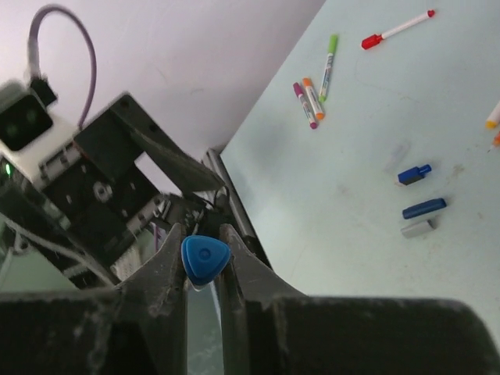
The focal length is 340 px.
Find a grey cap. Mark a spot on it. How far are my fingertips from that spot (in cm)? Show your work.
Where the fingertips would meet: at (205, 228), depth ~ 14.9 cm
Grey cap: at (417, 227), depth ~ 35.6 cm
Ahead = object depth - fingertip depth = 35.6 - 14.9 = 20.7 cm
Right of the fingertips ~ 22.6 cm
Down from the fingertips ~ 2.5 cm
Distance = sqrt(ahead**2 + right**2 + down**2) = sqrt(20.7**2 + 22.6**2 + 2.5**2) = 30.7 cm
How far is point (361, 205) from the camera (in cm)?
43.9
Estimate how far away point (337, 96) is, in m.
0.561
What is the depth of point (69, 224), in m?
0.262
